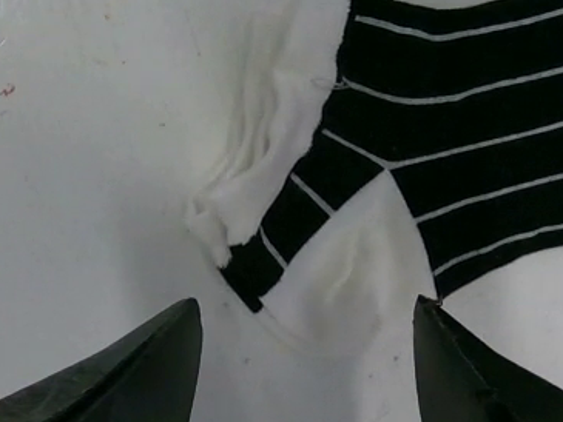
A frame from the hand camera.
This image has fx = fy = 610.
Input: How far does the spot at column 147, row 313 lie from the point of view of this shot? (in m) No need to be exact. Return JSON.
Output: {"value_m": 0.17}
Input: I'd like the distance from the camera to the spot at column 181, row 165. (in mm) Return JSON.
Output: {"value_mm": 164}
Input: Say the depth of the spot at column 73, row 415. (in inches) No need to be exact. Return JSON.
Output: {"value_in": 3}
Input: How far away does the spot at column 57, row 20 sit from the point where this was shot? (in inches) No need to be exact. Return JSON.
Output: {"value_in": 6}
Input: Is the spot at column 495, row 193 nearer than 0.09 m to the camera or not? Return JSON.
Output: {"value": false}
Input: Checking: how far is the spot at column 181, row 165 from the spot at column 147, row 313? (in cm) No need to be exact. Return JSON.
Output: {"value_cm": 4}
